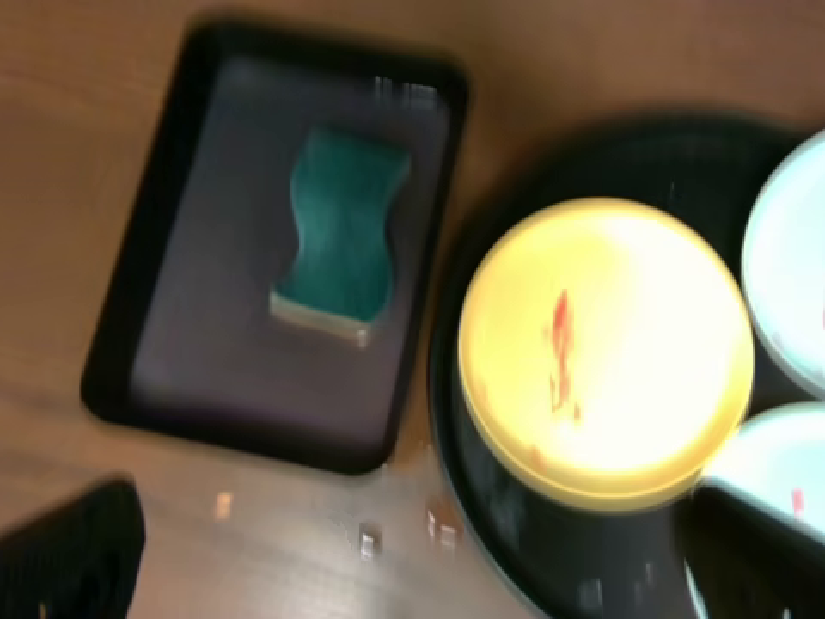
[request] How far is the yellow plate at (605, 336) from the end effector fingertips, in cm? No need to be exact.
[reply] 30 cm.
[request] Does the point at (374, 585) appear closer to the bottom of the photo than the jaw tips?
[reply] Yes.
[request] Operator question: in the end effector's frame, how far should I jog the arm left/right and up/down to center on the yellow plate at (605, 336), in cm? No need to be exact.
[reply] Right: 13 cm, down: 10 cm.
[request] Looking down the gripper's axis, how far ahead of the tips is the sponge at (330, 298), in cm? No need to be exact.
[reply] 24 cm.
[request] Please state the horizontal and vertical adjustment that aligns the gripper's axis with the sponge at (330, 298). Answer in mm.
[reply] Left: 50 mm, down: 71 mm.
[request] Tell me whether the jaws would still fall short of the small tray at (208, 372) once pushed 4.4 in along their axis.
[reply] Yes.
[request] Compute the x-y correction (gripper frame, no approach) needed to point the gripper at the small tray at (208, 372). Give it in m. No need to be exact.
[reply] Left: 0.13 m, down: 0.12 m.
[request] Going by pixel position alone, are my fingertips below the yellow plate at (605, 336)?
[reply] Yes.
